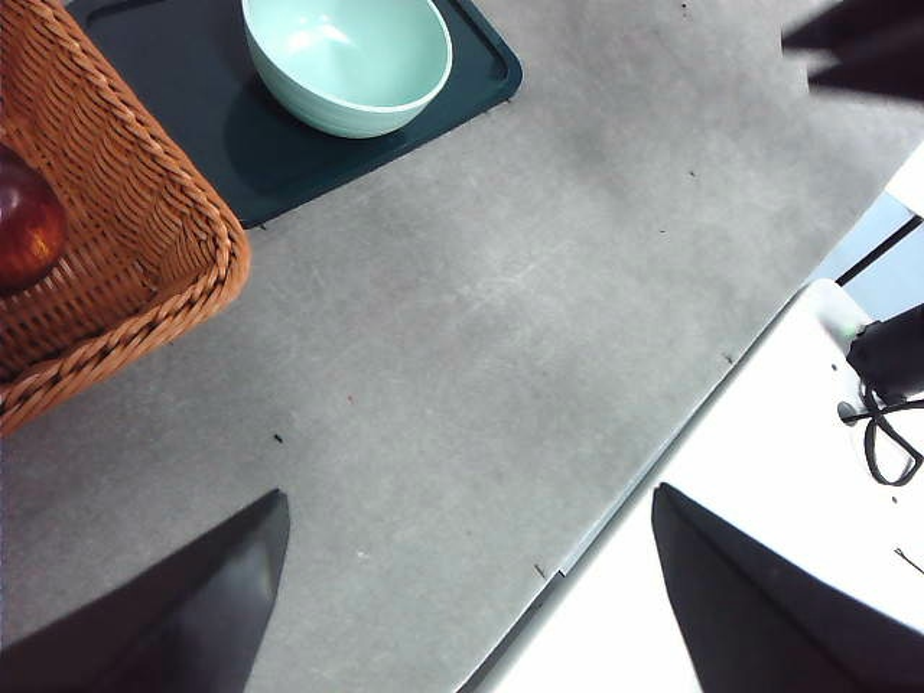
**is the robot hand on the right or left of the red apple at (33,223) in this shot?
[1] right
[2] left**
1

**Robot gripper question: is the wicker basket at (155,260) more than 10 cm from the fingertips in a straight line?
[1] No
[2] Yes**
2

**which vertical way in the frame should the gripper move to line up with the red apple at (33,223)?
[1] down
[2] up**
2

